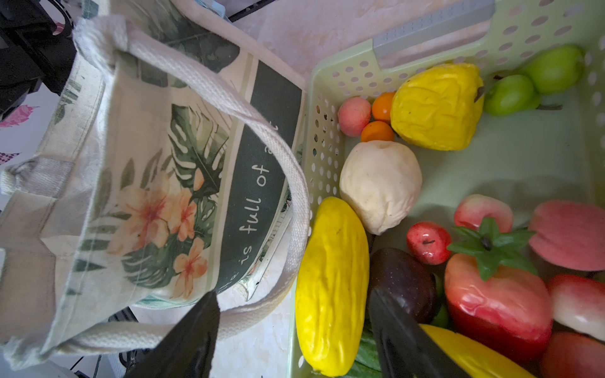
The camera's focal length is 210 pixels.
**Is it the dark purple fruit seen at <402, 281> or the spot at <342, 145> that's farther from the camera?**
the spot at <342, 145>

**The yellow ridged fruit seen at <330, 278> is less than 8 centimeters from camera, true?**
nope

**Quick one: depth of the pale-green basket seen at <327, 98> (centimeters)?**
24 centimeters

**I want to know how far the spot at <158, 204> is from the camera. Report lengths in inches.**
5 inches

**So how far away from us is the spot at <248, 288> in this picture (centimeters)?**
32 centimeters

